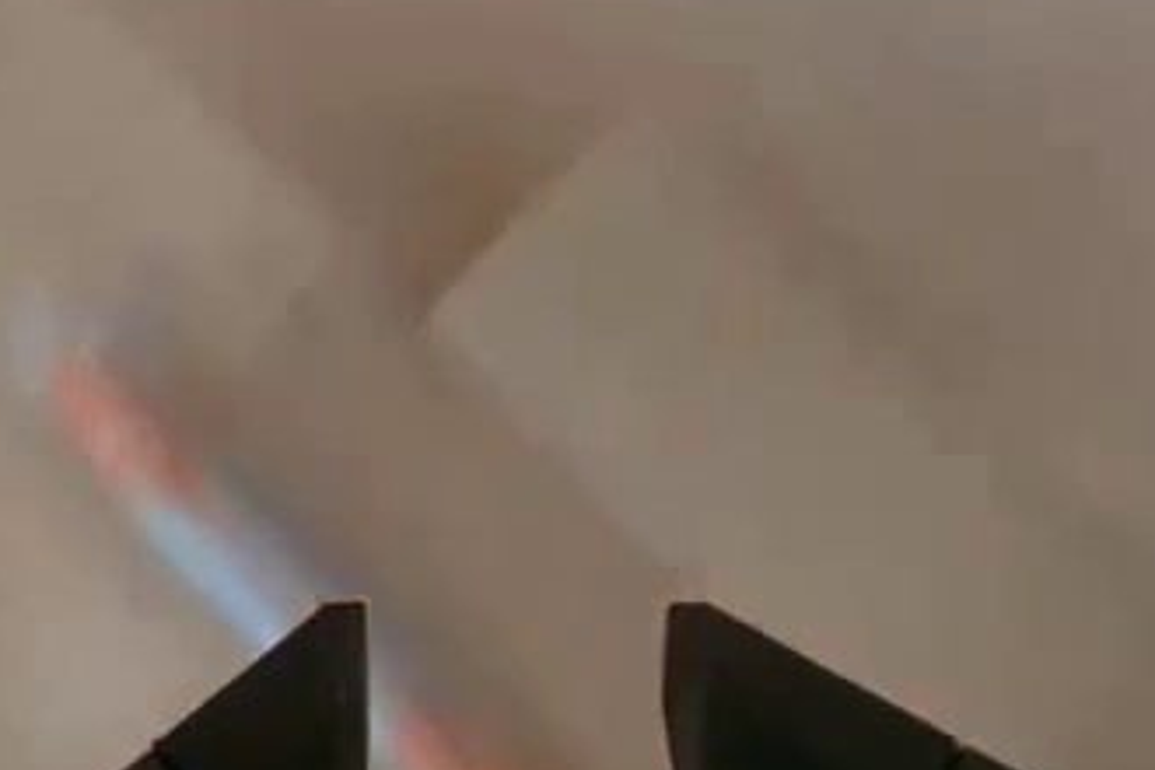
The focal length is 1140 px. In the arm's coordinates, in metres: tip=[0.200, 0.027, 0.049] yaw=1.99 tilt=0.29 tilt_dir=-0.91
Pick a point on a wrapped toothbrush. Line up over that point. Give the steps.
Wrapped toothbrush: pixel (148, 453)
Spot straight below the gripper: (614, 419)
Error right in the image: about -0.075 m
Error up in the image: about -0.013 m
Image right, in the arm's axes = (cos(yaw), sin(yaw)) = (cos(1.99), sin(1.99)) = (-0.407, 0.913)
Image up, in the arm's axes = (-sin(yaw), cos(yaw)) = (-0.913, -0.407)
Move = error right * image right + error up * image up = -0.075 * (-0.407, 0.913) + (-0.013) * (-0.913, -0.407) = (0.042, -0.063) m
New position = tip + move = (0.200, 0.027) + (0.042, -0.063) = (0.242, -0.036) m
Distance to move = sqrt(0.042^2 + (-0.063)^2) = 0.076 m
Lined up to begin with (within 0.02 m)? 0.076 >= 0.02, so no
